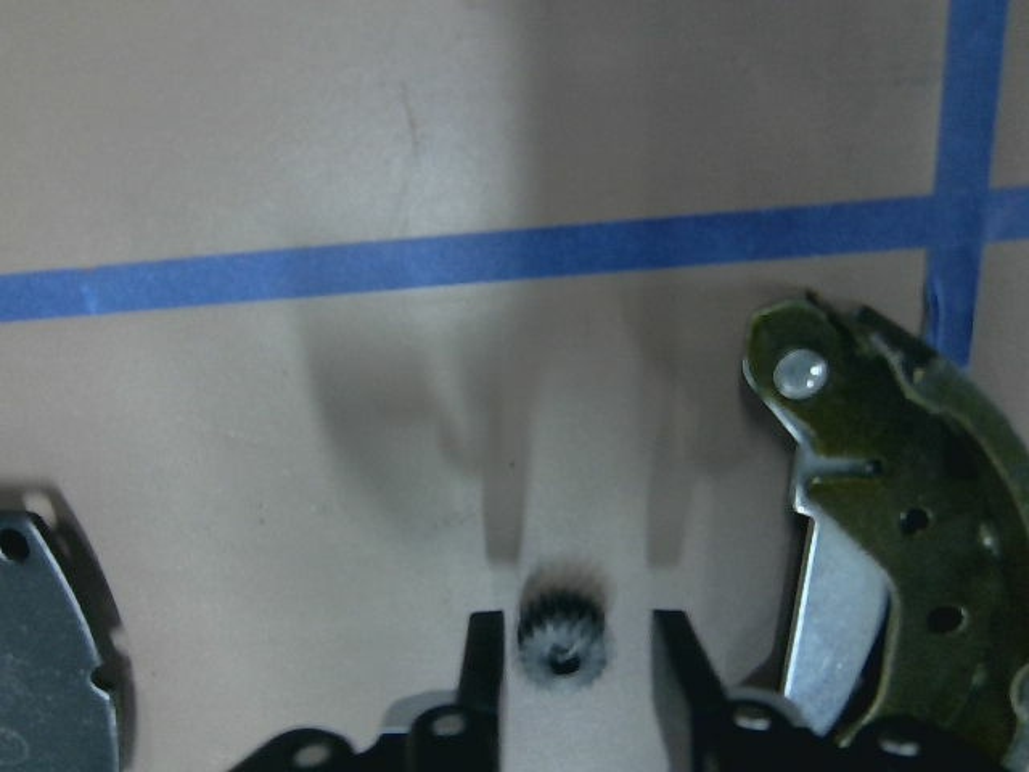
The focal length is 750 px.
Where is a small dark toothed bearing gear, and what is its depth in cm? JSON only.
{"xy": [563, 650], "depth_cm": 17.5}
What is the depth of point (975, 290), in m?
0.15
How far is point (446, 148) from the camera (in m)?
0.14
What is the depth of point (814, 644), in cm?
16.4
